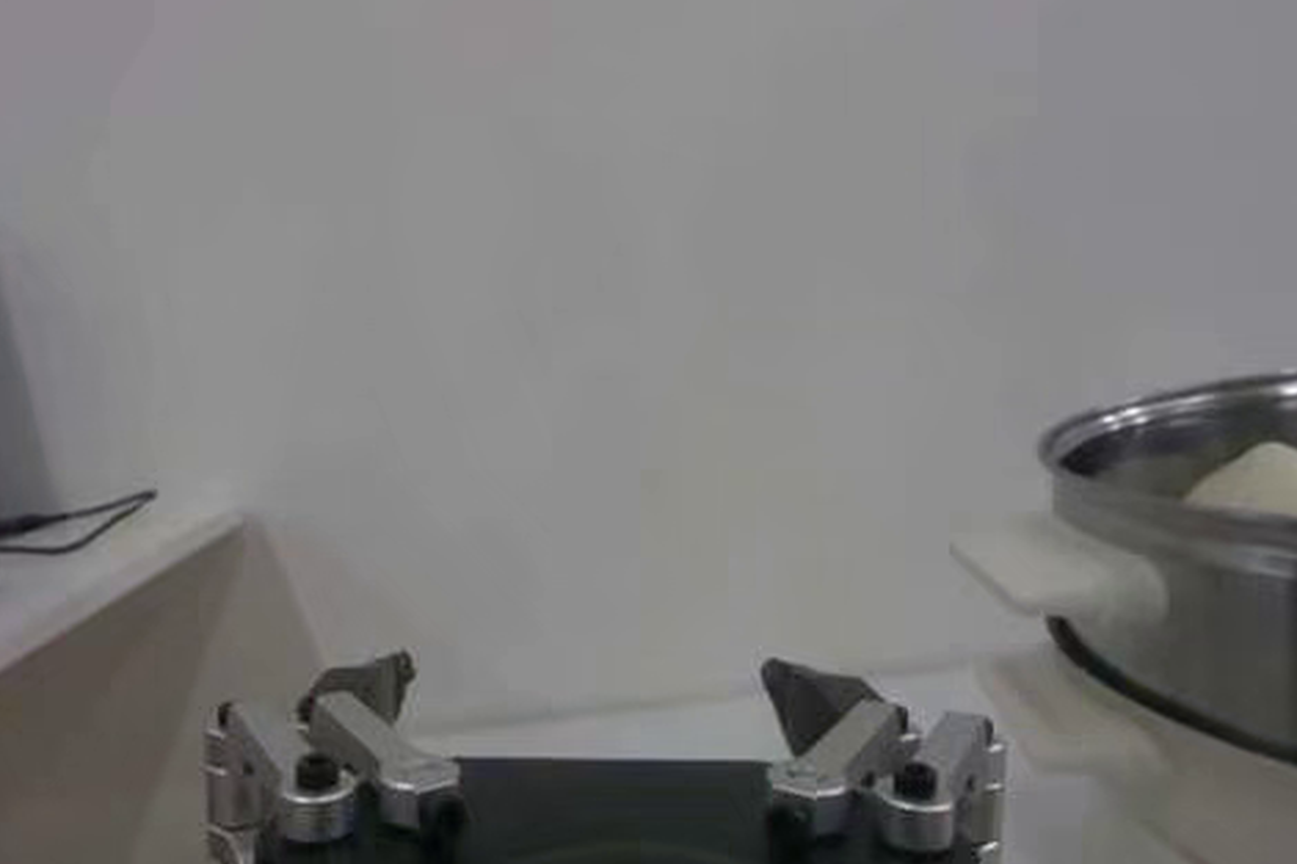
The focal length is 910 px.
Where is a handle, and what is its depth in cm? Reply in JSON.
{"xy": [1052, 572], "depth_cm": 29.2}
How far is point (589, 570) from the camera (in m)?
0.657
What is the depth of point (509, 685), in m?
0.677
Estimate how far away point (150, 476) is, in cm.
69.8
